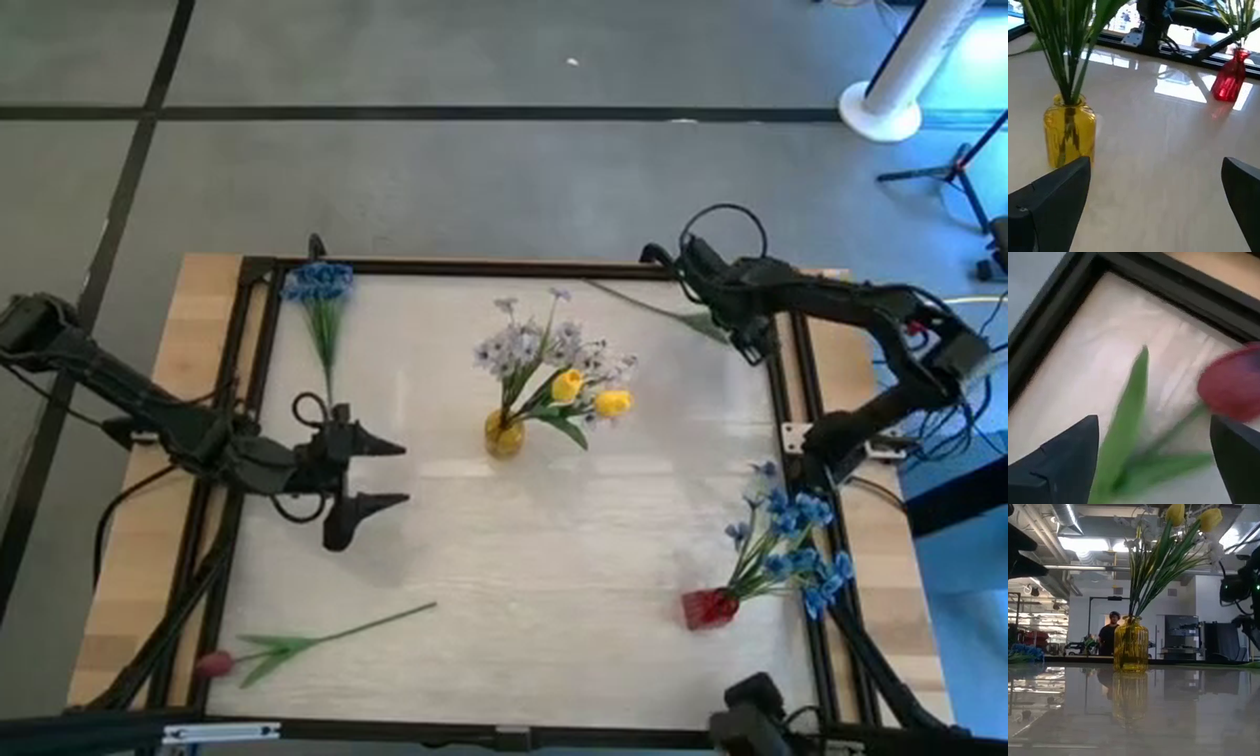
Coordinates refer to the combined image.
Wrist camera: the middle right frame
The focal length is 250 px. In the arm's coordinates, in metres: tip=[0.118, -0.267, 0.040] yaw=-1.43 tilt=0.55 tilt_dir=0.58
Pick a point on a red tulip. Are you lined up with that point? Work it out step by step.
Red tulip: pixel (1249, 382)
Where the gripper would land: (1174, 421)
Offset right in the picture ≈ 0.043 m
Offset up in the picture ≈ 0.022 m
Picture right, in the arm's axes = (cos(yaw), sin(yaw)) = (cos(-1.43), sin(-1.43)) = (0.140, -0.990)
Picture up, in the arm's axes = (-sin(yaw), cos(yaw)) = (0.990, 0.140)
Move = offset right × picture right + offset up × picture up = 0.043 × (0.140, -0.990) + 0.022 × (0.990, 0.140) = (0.028, -0.039) m
Target = tip + move = (0.118, -0.267) + (0.028, -0.039) = (0.146, -0.306) m
Distance to move = √(0.028² + (-0.039)²) = 0.048 m
Lined up (within 0.02 m)? 0.048 ≥ 0.02, so no
